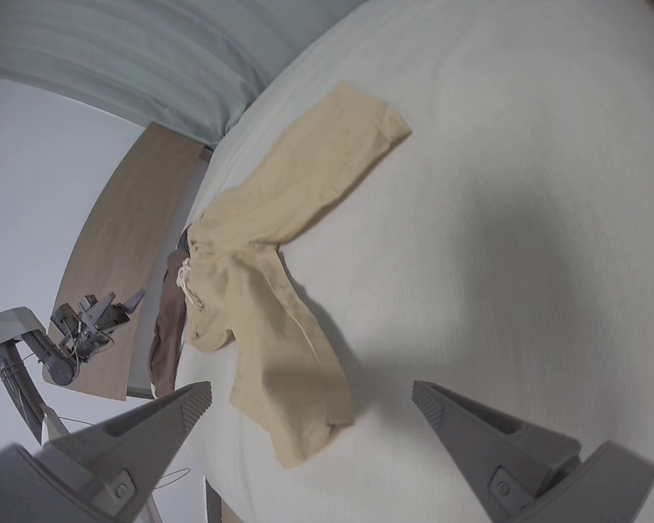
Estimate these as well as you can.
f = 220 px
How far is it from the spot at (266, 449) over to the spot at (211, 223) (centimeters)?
39.1 cm
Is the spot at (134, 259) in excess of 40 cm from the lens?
Yes
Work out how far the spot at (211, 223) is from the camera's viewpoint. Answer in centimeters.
Roughly 39.6 cm from the viewpoint.
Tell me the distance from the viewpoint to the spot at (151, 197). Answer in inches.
Its depth is about 35.2 in.
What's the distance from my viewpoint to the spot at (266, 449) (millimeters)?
The depth is 159 mm.
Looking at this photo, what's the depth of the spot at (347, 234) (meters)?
The depth is 0.187 m.
